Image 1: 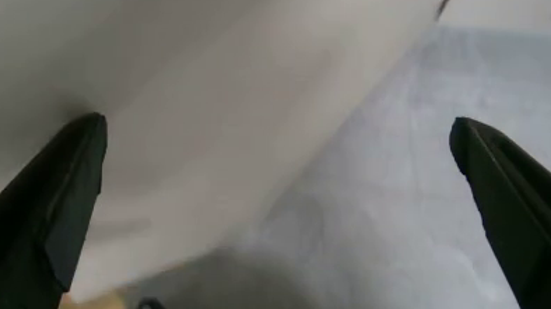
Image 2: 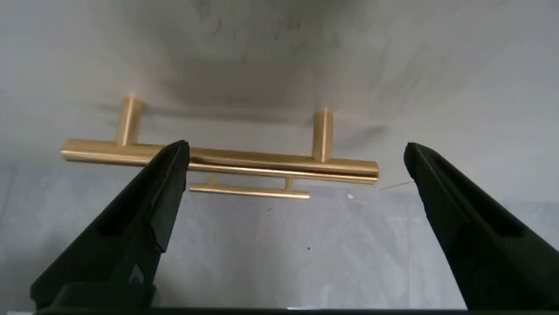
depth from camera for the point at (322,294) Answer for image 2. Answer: Close to 49.7 centimetres.
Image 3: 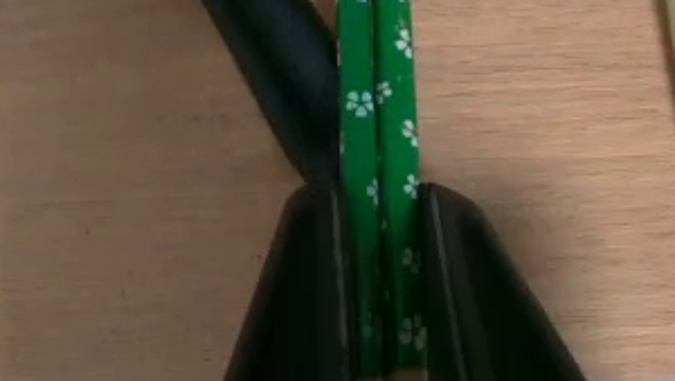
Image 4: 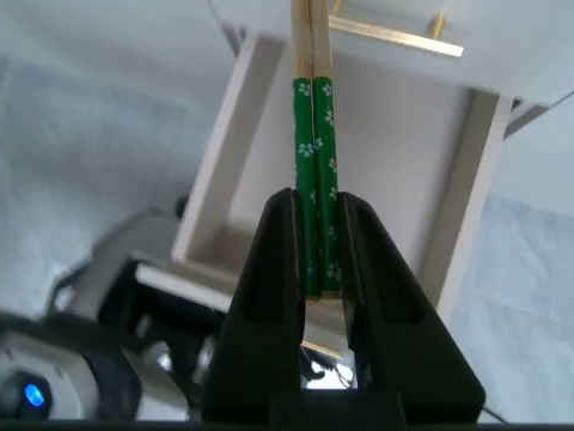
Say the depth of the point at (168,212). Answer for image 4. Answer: Maybe 104.5 centimetres.
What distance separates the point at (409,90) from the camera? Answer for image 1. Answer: Somewhere near 72.8 centimetres.
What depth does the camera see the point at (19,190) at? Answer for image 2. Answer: The depth is 54.0 centimetres.
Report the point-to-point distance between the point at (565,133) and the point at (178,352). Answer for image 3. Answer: Close to 9.6 centimetres.
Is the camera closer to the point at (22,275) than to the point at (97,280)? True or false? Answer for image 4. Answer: false
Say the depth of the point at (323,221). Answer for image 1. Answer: Depth: 72.2 centimetres.
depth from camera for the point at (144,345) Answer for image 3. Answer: It's 14.9 centimetres away.
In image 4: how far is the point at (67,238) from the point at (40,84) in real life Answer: Roughly 46.0 centimetres in a straight line.
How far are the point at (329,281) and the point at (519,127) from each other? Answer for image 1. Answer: ~36.3 centimetres
